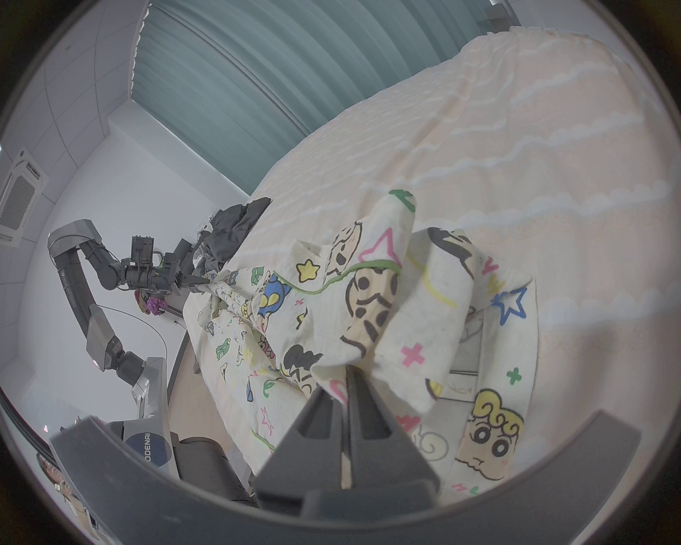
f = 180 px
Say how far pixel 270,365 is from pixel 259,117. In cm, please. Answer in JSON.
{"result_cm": 207.7}
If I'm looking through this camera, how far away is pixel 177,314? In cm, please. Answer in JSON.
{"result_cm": 199.5}
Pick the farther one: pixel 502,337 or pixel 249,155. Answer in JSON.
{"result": "pixel 249,155"}
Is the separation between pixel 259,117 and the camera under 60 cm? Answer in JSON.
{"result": false}
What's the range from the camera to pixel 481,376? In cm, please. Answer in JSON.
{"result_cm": 7.2}
